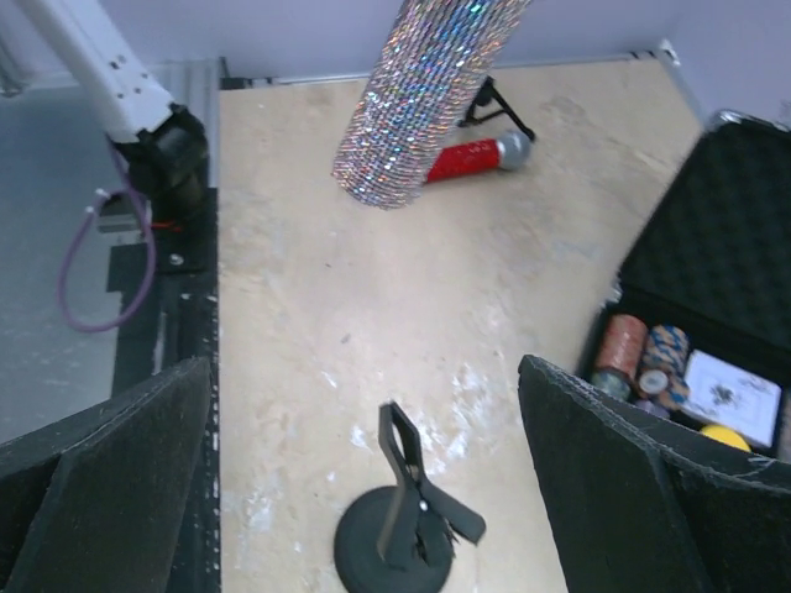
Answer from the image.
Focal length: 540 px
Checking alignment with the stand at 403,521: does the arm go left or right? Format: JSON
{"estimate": "right"}
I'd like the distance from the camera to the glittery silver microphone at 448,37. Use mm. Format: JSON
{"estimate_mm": 183}
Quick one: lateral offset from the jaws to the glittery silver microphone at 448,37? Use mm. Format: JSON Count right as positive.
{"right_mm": 29}
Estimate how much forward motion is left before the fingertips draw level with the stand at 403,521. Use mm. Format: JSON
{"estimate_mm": 17}
